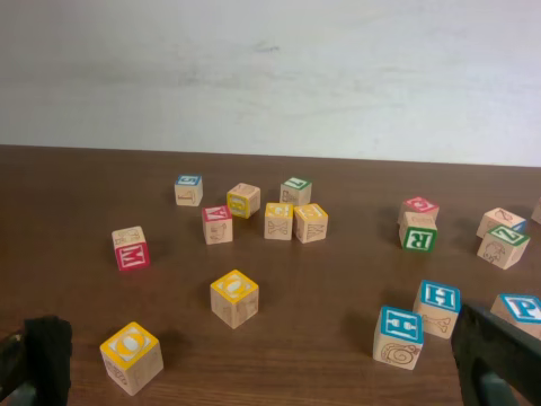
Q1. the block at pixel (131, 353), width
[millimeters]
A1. 42 millimeters.

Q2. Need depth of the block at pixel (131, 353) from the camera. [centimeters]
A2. 25 centimeters.

